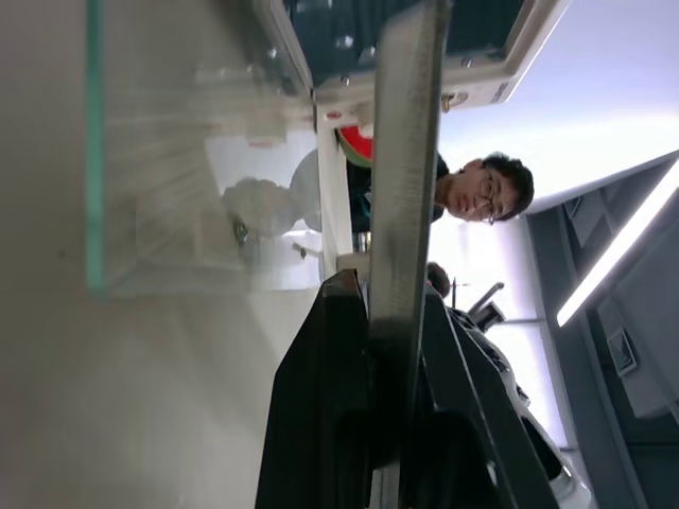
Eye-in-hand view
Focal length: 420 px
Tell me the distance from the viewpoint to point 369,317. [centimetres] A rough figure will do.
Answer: Estimated at 7 cm.
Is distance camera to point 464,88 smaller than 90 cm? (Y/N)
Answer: Y
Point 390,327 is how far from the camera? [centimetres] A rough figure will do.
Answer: Estimated at 6 cm.
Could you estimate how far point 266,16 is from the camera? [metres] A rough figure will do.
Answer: Looks like 0.27 m.
